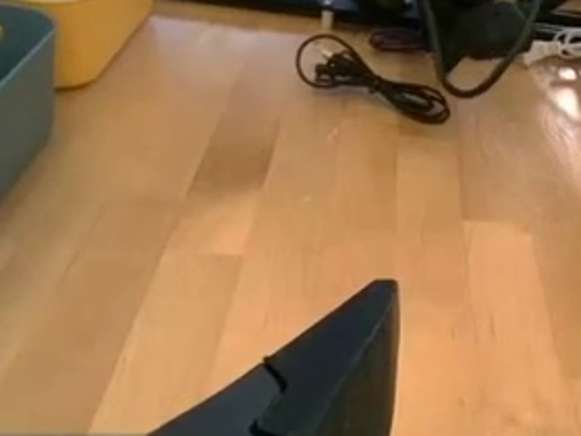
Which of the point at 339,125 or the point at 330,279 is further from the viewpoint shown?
the point at 339,125

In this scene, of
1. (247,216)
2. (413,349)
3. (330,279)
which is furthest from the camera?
(247,216)

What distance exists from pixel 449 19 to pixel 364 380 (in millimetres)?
533

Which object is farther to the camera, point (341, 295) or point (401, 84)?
point (401, 84)

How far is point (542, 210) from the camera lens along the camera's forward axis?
0.468 m

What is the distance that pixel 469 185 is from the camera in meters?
0.490

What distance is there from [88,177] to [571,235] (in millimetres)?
332

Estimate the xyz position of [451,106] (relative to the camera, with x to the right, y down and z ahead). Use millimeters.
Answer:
(141, -98, 575)

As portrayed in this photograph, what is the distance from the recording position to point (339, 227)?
44.9cm

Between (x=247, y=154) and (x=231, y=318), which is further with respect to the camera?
(x=247, y=154)

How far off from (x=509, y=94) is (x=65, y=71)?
372 mm

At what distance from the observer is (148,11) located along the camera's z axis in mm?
660

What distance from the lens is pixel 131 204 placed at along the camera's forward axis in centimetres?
46.3

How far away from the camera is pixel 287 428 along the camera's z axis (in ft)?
0.208

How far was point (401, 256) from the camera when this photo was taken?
0.428 metres

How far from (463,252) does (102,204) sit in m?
0.234

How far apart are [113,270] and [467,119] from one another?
312 millimetres

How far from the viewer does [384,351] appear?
0.088 metres

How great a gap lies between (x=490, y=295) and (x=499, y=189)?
0.371 feet

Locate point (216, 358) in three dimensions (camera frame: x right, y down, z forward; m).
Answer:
(-0.036, 0.073, 0.368)

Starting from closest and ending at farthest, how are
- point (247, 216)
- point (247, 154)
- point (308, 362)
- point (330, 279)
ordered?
point (308, 362) < point (330, 279) < point (247, 216) < point (247, 154)

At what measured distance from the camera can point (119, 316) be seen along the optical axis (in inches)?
15.33

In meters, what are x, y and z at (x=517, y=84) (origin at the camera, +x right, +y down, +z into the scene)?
(0.218, -0.129, 0.617)
